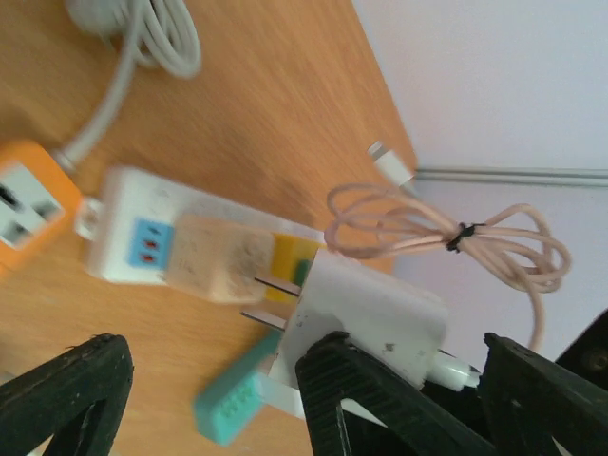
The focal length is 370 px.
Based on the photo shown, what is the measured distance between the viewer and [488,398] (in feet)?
0.293

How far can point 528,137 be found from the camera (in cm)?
69.6

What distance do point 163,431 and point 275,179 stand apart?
278mm

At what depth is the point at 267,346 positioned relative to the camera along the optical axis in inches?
16.94

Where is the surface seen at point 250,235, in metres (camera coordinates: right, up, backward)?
(-0.037, -0.007, -0.269)

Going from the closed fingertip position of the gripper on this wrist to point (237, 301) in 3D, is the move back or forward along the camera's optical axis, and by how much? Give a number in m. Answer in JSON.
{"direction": "forward", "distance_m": 0.173}

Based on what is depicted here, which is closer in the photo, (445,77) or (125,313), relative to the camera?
(125,313)

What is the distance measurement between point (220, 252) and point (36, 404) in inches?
7.40

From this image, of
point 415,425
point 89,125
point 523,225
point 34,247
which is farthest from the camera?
point 523,225

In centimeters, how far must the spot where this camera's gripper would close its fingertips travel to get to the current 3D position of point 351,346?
1.6

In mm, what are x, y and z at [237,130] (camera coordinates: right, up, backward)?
(-64, 95, -372)

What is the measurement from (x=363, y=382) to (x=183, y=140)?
10.86 inches

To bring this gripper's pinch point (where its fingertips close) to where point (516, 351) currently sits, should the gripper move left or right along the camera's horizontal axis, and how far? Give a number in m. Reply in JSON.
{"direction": "right", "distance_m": 0.046}

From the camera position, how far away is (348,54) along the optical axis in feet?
1.789

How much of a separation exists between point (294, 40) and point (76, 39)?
0.256 m

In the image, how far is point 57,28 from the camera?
23.0cm

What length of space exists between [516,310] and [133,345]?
2.309 feet

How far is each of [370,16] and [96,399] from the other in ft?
2.004

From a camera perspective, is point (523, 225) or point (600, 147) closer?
point (600, 147)

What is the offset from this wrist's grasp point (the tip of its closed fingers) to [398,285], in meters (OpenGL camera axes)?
(0.029, 0.015, -0.019)

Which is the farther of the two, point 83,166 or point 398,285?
point 83,166

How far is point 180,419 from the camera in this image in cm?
35.1

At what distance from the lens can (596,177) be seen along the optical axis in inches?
28.90

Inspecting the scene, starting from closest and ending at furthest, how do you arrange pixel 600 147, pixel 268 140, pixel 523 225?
pixel 268 140 < pixel 600 147 < pixel 523 225

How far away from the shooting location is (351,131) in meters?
0.585

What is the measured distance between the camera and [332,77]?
1.691 ft

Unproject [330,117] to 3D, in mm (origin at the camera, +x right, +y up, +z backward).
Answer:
(41, 152, -523)
